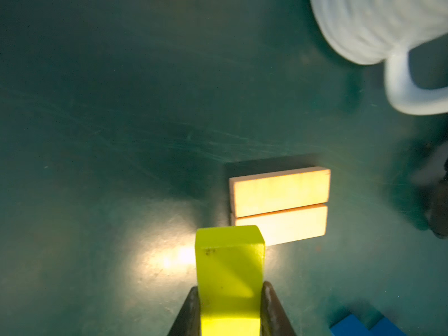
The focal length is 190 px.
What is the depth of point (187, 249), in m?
0.14
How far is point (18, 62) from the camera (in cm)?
9.9
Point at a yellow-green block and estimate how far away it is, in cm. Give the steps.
Position in the image: (230, 249)
Endpoints: (197, 280), (262, 280)
Size in the image = 262 - 197 = 65 px
Physical size ≈ 2.9 cm
Depth = focal length * physical size / size in the image = 190 * 2.9 / 65 = 8.5 cm
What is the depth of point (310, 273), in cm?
17.8
